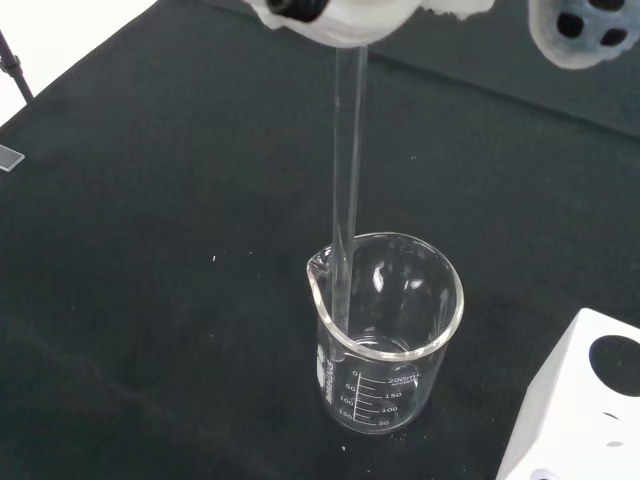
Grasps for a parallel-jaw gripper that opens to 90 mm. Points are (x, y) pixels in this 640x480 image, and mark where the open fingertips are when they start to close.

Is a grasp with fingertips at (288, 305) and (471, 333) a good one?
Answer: Yes

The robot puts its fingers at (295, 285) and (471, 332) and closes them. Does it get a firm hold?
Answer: Yes

